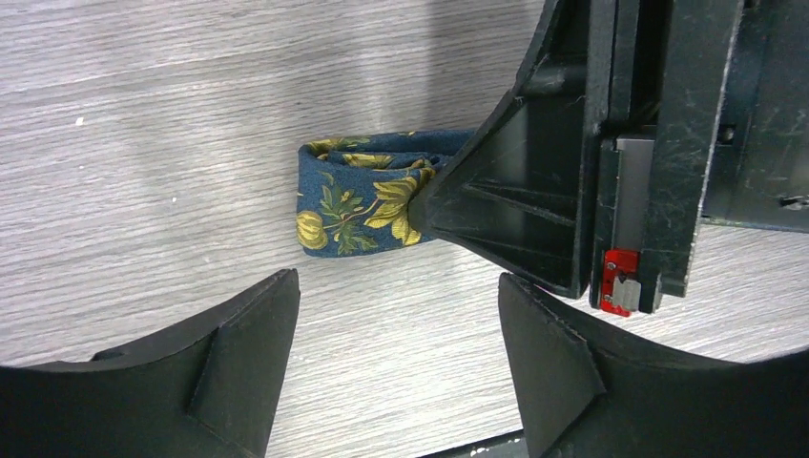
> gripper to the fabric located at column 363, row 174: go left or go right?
Going by the photo, left.
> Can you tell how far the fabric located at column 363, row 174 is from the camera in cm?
Approximately 16.3 cm.
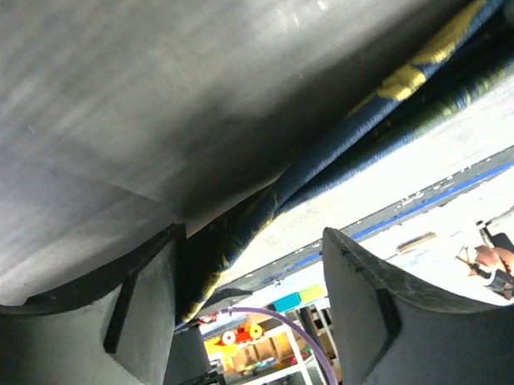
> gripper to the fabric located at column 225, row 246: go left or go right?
Going by the photo, left.
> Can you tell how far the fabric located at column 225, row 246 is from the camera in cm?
Approximately 13.9 cm.
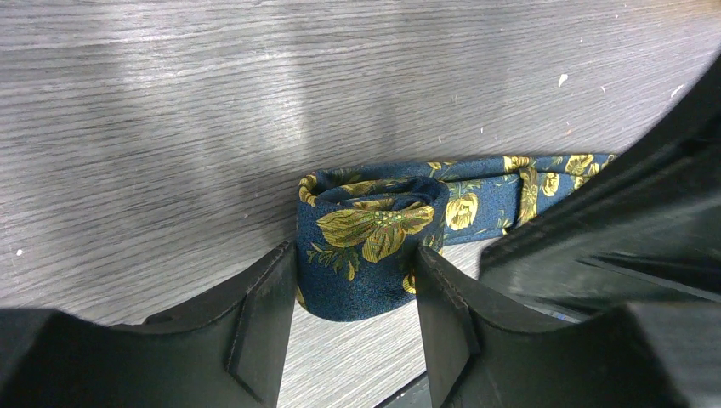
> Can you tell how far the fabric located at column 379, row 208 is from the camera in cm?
Approximately 13.6 cm.
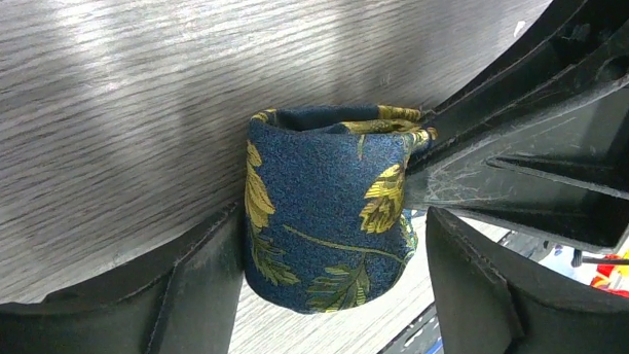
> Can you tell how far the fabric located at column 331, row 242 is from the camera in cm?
Approximately 12.4 cm.
